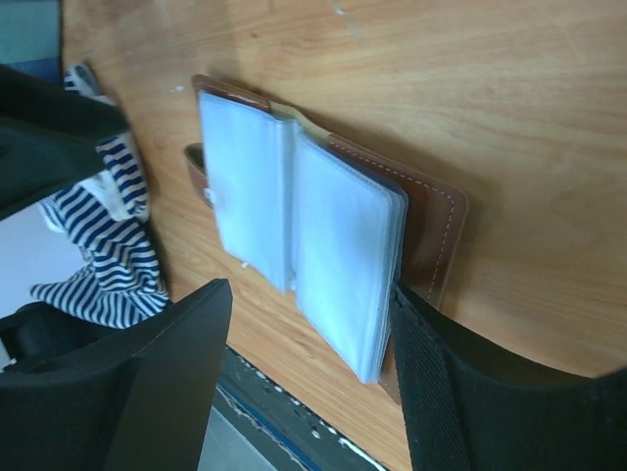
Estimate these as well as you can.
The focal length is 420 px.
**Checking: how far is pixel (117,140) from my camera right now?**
Approximately 33.0 centimetres.

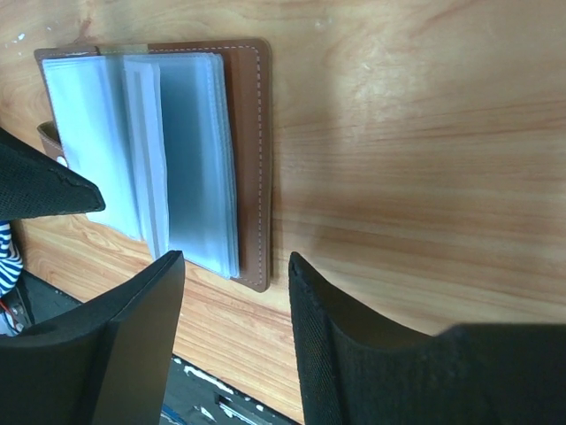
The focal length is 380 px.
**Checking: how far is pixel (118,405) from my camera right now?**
Approximately 7.4 centimetres.

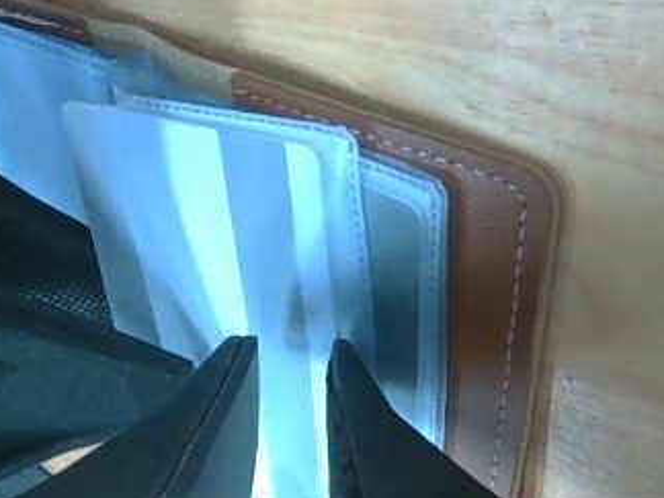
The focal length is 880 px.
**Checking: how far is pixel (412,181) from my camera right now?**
Approximately 12.8 centimetres.

